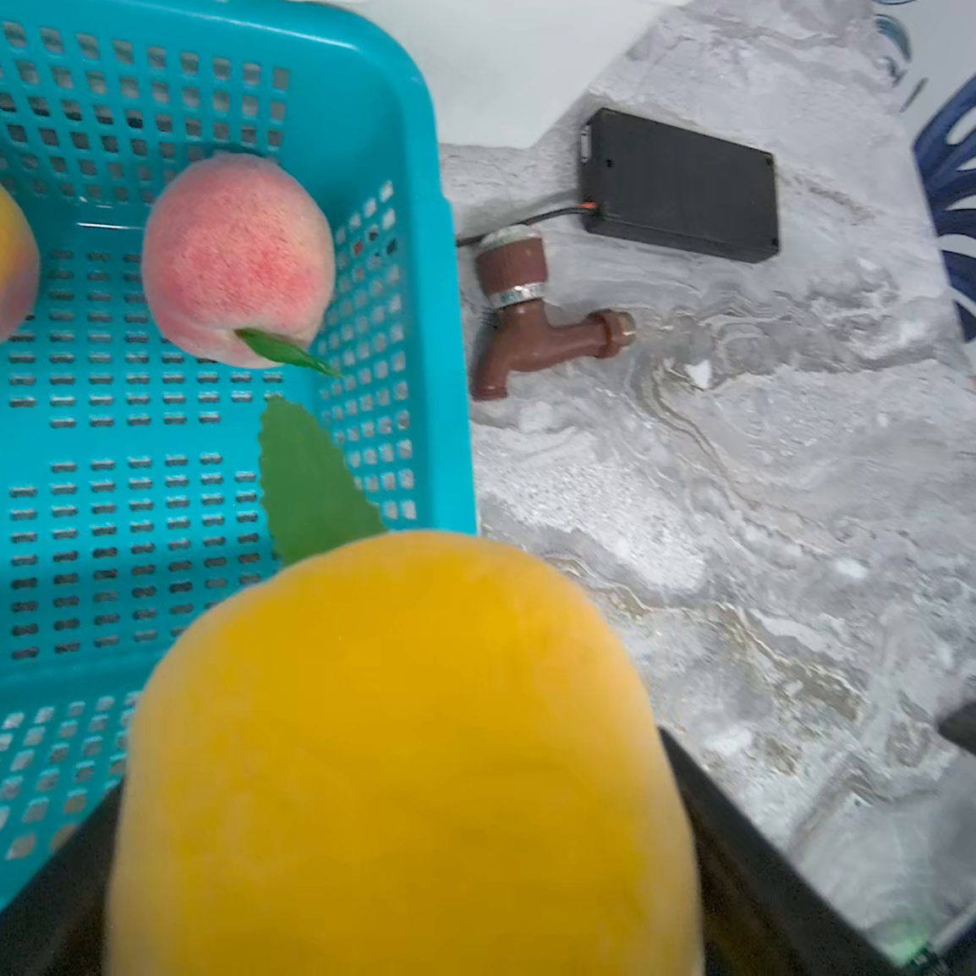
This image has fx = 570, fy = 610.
- Measure the width of the blushed peach from the image. Measure in cm.
= 6.9
